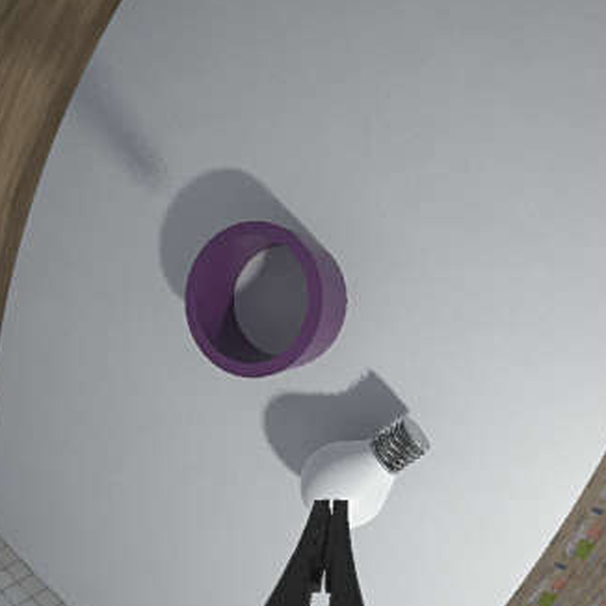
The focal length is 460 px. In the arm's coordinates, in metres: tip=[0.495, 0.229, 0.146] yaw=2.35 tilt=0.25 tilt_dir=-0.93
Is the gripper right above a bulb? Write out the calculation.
Bulb: at (361, 469)
Where the gripper would land: (406, 411)
Gap right in the image ≈ -0.018 m
Gap up in the image ≈ -0.026 m
Image right, in the arm's axes = (cos(yaw), sin(yaw)) = (cos(2.35), sin(2.35)) = (-0.703, 0.711)
Image up, in the arm's axes = (-sin(yaw), cos(yaw)) = (-0.711, -0.703)
Move = gap right × image right + gap up × image up = -0.018 × (-0.703, 0.711) + (-0.026) × (-0.711, -0.703) = (0.031, 0.005) m
Goal = tip + move = (0.495, 0.229) + (0.031, 0.005) = (0.526, 0.234) m
Distance to move = √(0.031² + 0.005²) = 0.031 m
Lined up (within 0.02 m)? 0.031 ≥ 0.02, so no
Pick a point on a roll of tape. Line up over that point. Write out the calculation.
Roll of tape: at (220, 300)
Where the gripper would land: (406, 411)
Gap right in the image ≈ -0.123 m
Gap up in the image ≈ 0.073 m
Image right, in the arm's axes = (cos(yaw), sin(yaw)) = (cos(2.35), sin(2.35)) = (-0.703, 0.711)
Image up, in the arm's axes = (-sin(yaw), cos(yaw)) = (-0.711, -0.703)
Move = gap right × image right + gap up × image up = -0.123 × (-0.703, 0.711) + 0.073 × (-0.711, -0.703) = (0.035, -0.139) m
Goal = tip + move = (0.495, 0.229) + (0.035, -0.139) = (0.530, 0.090) m
Distance to move = √(0.035² + (-0.139)²) = 0.143 m
Lined up before the move (within 0.02 m)? 0.143 ≥ 0.02, so no
